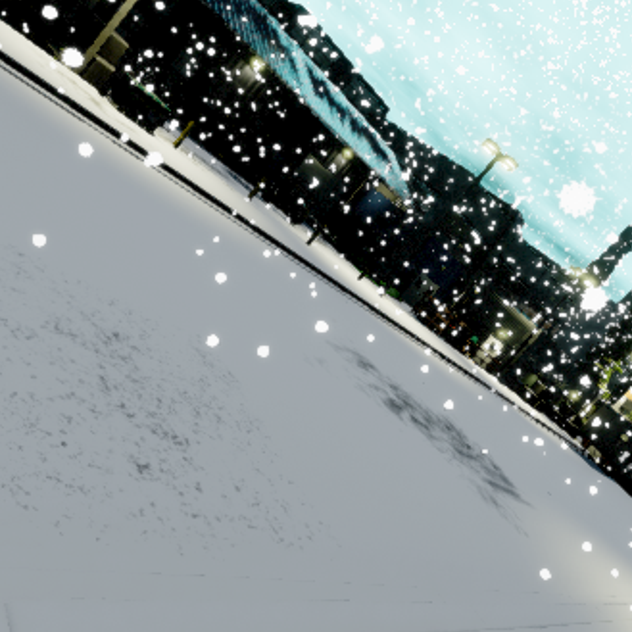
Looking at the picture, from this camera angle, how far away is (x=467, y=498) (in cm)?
1147

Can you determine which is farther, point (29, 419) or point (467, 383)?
point (467, 383)

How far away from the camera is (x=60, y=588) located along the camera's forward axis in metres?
3.64

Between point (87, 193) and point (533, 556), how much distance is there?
34.2 feet

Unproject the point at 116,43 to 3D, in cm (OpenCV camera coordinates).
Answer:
(-726, -1022, 2448)

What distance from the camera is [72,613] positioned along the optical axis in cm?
325

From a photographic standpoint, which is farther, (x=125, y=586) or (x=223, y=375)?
(x=223, y=375)

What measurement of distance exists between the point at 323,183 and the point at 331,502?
135ft

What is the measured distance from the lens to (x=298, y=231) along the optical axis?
32.9 metres

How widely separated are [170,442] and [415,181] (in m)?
42.3

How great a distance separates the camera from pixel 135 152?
17852 mm

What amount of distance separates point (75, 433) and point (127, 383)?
1306mm

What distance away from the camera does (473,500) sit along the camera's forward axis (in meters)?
11.6

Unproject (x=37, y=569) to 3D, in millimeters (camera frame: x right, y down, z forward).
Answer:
(-1502, 1405, 3660)

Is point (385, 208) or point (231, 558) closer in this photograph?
point (231, 558)

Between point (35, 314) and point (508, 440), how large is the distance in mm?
19575

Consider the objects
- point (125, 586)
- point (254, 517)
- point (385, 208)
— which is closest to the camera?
point (125, 586)

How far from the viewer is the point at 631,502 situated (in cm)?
4078

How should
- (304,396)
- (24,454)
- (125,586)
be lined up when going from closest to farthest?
(125,586) < (24,454) < (304,396)

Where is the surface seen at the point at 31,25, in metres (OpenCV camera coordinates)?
(-11.43, -11.95, 27.45)

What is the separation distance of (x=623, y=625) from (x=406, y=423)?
5.58 metres

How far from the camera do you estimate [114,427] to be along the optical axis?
5522mm

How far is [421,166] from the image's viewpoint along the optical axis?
1799 inches
